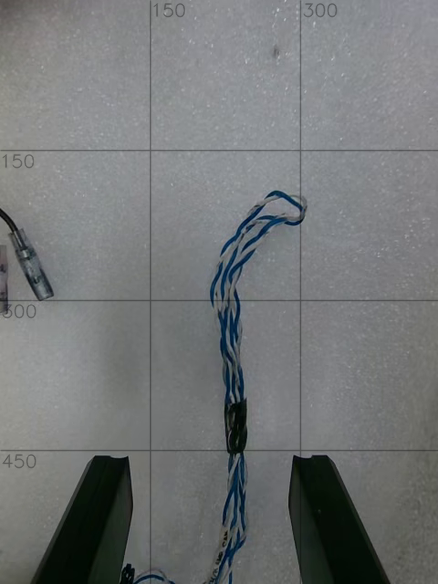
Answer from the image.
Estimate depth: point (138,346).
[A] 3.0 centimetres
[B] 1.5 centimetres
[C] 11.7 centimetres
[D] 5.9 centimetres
[C]
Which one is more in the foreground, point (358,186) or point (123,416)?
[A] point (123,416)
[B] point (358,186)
[B]
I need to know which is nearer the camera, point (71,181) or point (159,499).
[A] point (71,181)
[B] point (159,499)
[A]
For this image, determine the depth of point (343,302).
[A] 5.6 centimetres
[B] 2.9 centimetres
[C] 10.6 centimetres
[C]
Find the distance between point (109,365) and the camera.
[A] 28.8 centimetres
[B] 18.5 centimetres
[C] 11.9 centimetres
[C]
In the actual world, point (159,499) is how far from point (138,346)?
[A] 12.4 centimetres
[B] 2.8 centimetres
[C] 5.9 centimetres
[C]
